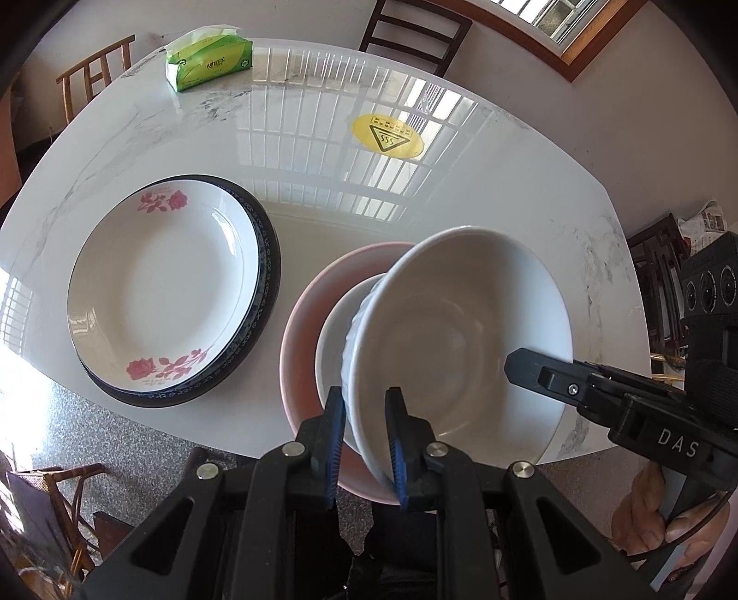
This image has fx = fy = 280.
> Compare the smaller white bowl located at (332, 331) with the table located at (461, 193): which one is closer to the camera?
smaller white bowl
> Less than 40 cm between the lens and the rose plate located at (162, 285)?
Yes
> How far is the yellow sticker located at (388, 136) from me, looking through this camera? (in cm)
31.0
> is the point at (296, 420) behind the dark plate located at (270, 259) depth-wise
No
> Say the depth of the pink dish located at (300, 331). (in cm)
13.8
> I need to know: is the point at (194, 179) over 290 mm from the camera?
No
